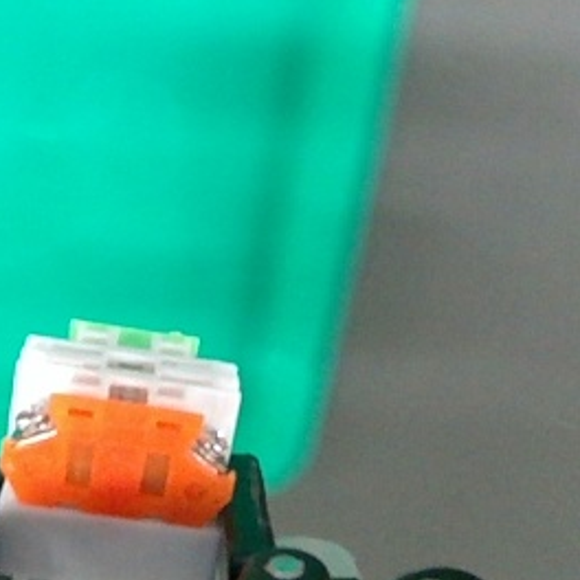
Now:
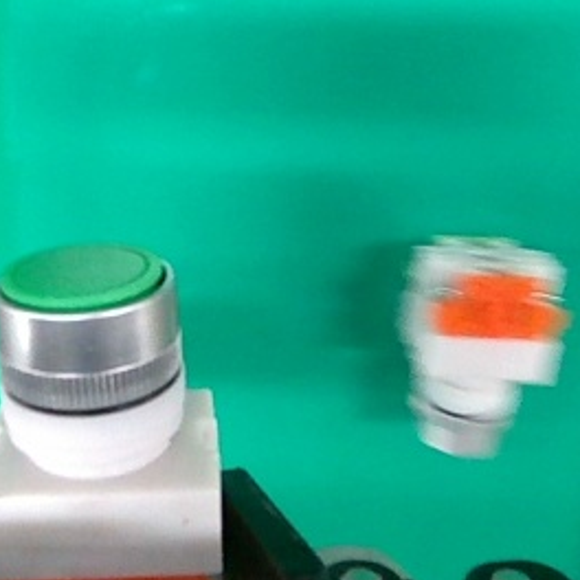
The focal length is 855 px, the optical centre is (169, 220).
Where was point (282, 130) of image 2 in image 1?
out of view
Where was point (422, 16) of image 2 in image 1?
out of view
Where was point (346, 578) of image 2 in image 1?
on the gripper
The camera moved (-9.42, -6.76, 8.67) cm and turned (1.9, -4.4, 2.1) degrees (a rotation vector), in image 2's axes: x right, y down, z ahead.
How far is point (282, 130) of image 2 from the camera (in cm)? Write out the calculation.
Same point in image 1: out of view, so can't triangulate
Depth ~ 25.3 cm
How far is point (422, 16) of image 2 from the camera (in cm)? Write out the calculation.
Same point in image 1: out of view, so can't triangulate
Depth ~ 23.9 cm
